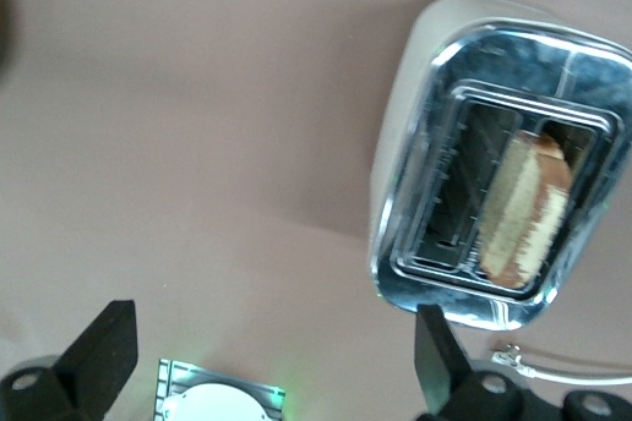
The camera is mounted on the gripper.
The Euclidean distance from the gripper fingertips to the bread is 21.0cm.
